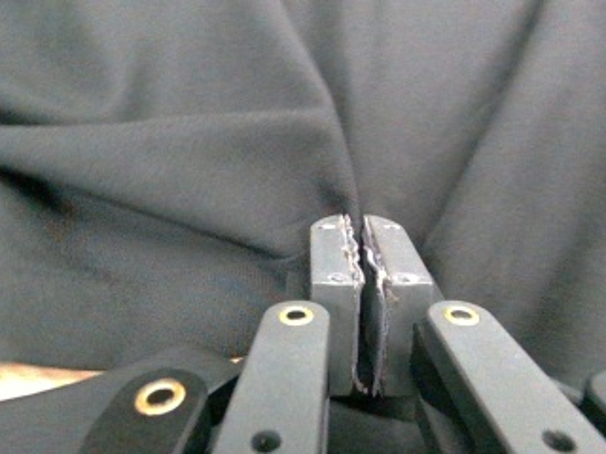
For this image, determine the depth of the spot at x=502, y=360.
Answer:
~0.059 metres
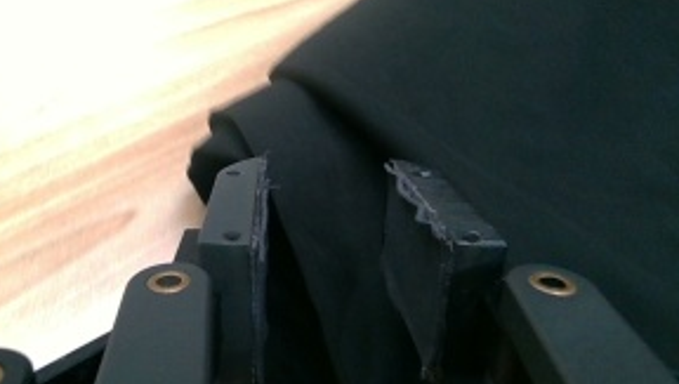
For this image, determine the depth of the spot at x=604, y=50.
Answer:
~0.230 metres
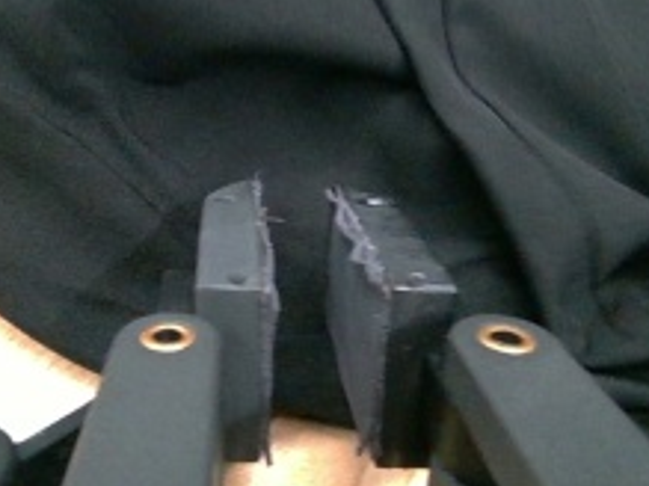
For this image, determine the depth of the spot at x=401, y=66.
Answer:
~0.126 metres
